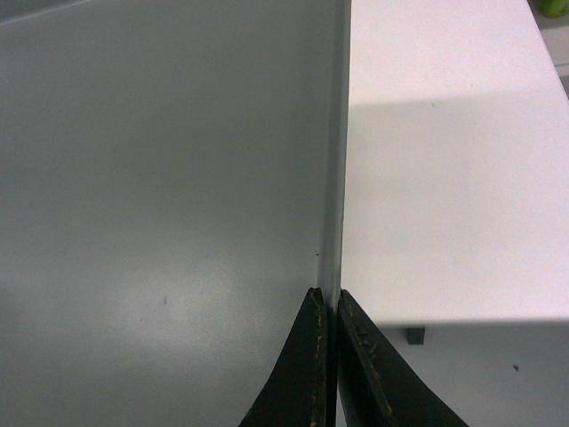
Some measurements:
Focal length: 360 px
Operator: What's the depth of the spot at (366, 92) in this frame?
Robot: Maybe 32.6 centimeters.
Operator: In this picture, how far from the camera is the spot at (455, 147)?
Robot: It's roughly 28.1 centimeters from the lens.
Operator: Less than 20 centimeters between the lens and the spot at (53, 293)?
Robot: yes
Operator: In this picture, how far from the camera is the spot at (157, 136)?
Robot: Close to 14.6 centimeters.
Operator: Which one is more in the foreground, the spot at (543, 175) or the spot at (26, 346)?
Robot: Closer: the spot at (26, 346)
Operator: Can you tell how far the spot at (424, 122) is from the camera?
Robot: The spot at (424, 122) sits about 29.8 centimeters away.
